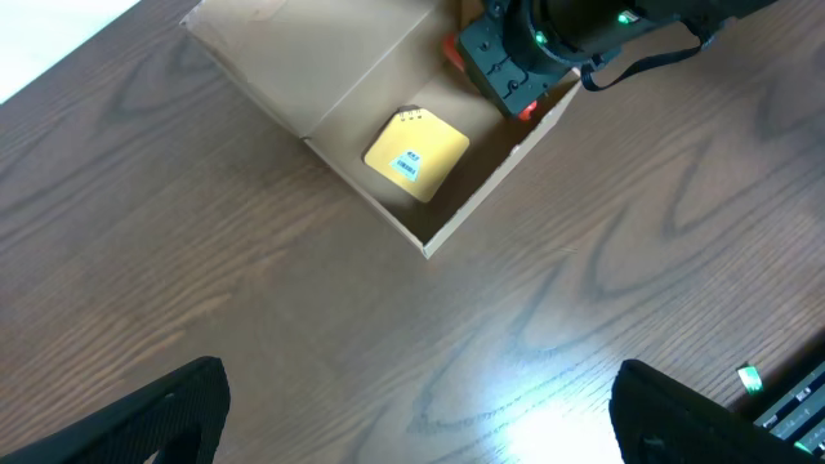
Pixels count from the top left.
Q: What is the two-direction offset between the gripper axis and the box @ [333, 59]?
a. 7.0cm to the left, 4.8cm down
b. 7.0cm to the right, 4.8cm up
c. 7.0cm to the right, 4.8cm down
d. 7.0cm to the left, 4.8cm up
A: d
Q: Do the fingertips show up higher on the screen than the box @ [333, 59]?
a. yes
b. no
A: b
